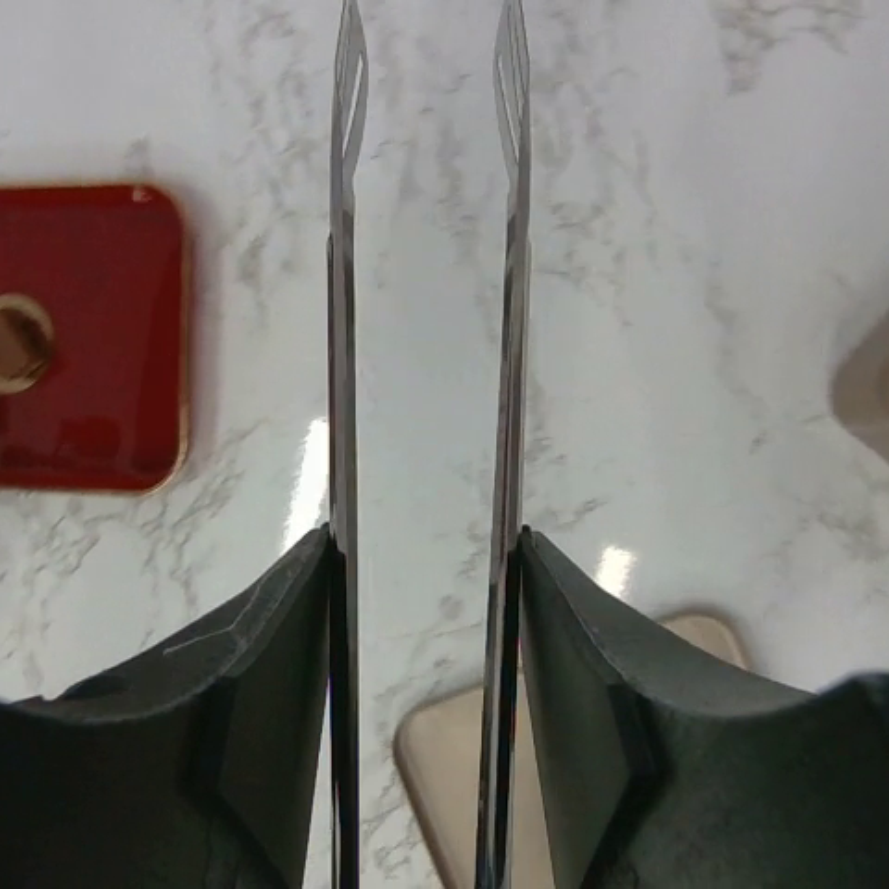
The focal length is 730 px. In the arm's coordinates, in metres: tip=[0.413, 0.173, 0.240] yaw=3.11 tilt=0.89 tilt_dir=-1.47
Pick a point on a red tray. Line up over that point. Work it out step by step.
Red tray: at (97, 250)
Spot straight below the gripper: (499, 494)
Gap right in the image ~ -0.225 m
Gap up in the image ~ 0.136 m
Image right, in the arm's axes = (cos(yaw), sin(yaw)) = (cos(3.11), sin(3.11)) = (-1.000, 0.032)
Image up, in the arm's axes = (-sin(yaw), cos(yaw)) = (-0.032, -1.000)
Move = gap right * image right + gap up * image up = -0.225 * (-1.000, 0.032) + 0.136 * (-0.032, -1.000) = (0.221, -0.143) m
New position = tip + move = (0.413, 0.173) + (0.221, -0.143) = (0.634, 0.030) m
Distance to move = sqrt(0.221**2 + (-0.143)**2) = 0.263 m
Lined up already (within 0.02 m)? 0.263 >= 0.02, so no
